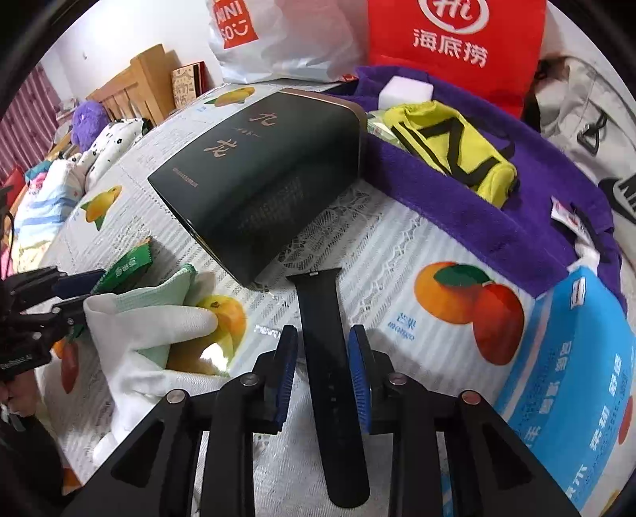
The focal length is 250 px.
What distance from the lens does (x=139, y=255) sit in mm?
133

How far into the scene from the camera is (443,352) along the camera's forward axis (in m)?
0.118

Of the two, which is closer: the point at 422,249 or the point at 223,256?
the point at 223,256

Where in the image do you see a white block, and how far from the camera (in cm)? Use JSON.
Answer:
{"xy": [406, 92], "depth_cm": 19.3}

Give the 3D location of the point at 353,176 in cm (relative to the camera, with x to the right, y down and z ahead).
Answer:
(2.2, -6.7, 16.4)

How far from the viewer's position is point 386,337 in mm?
125

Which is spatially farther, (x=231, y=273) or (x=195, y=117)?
(x=195, y=117)

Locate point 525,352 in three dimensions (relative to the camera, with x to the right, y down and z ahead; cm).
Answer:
(12.8, 5.2, 10.9)

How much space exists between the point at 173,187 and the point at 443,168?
6.48 inches

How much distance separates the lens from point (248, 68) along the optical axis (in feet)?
0.887

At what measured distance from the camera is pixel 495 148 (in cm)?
14.8

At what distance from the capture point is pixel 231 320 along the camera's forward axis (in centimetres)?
13.4

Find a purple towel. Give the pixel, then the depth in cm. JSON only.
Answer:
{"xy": [490, 228], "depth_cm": 12.2}

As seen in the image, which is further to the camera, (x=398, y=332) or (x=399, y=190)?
(x=399, y=190)

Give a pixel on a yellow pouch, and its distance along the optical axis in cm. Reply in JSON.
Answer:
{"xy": [449, 143], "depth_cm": 15.1}

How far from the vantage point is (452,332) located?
0.404 feet

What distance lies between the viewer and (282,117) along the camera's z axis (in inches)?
4.71

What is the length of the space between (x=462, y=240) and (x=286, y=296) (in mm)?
120

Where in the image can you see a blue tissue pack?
(572, 370)

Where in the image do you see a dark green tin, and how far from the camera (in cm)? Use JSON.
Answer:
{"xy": [270, 175], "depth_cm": 10.4}

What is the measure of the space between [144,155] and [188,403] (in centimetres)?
33.3

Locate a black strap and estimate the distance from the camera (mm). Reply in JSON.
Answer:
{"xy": [324, 358], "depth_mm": 119}

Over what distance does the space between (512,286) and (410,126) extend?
136 millimetres
